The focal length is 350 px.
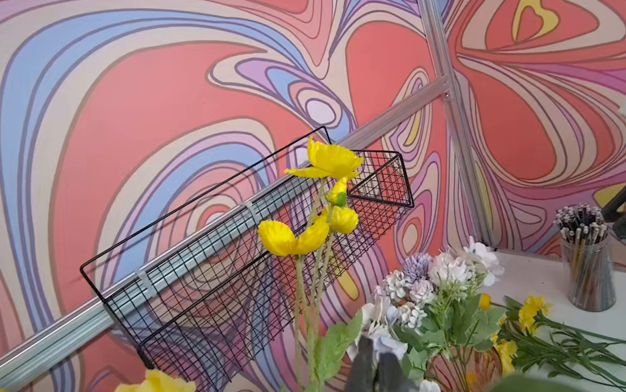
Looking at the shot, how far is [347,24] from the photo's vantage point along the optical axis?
0.657 metres

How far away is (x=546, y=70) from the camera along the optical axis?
0.636 m

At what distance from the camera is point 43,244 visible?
442 millimetres

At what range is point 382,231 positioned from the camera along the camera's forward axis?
2.378 ft

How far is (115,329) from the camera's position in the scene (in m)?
0.481

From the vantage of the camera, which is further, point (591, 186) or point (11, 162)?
point (591, 186)

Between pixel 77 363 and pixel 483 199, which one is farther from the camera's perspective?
pixel 483 199

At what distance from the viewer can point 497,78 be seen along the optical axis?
72.6 centimetres

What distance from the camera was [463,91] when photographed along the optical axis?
806 mm

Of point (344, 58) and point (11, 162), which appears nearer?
point (11, 162)

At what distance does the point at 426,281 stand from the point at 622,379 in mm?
395

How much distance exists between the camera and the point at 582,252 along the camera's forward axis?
579 millimetres

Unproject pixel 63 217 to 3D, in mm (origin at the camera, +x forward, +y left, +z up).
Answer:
(450, 275, -20)

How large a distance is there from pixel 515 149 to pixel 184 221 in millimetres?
722

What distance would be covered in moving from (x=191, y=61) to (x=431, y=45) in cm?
55.2

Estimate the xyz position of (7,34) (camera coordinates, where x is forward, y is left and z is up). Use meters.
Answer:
(0.417, 0.312, 0.159)

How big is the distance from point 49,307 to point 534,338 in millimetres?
733

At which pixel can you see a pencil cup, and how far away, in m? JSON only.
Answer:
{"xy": [589, 266], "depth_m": 0.583}
